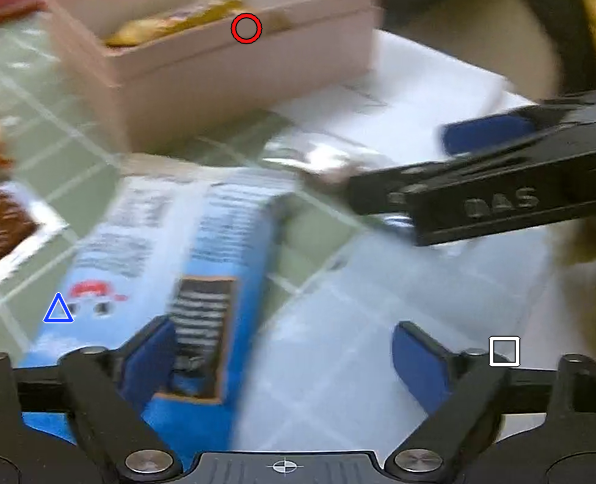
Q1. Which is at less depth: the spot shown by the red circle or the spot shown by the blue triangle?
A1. the spot shown by the blue triangle

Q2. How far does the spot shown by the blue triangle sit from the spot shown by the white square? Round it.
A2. 18 centimeters

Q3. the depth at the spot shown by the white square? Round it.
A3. 17 centimeters

